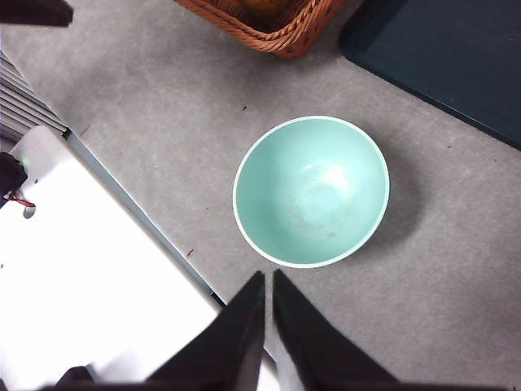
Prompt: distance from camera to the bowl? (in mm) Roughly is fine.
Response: Around 332 mm.

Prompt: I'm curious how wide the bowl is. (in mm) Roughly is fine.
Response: Around 120 mm.

